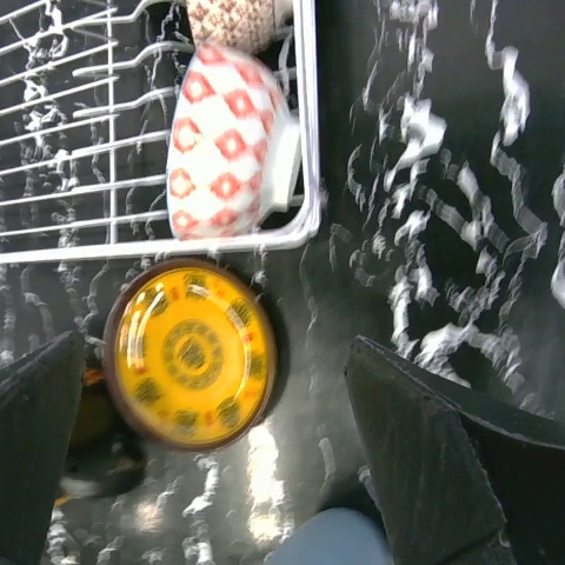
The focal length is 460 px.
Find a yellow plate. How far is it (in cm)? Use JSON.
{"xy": [190, 353], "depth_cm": 37.0}
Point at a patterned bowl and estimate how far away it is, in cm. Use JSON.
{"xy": [219, 140], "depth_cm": 22.4}
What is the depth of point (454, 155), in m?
0.293
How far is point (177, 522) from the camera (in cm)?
37.7
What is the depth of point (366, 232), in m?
0.316
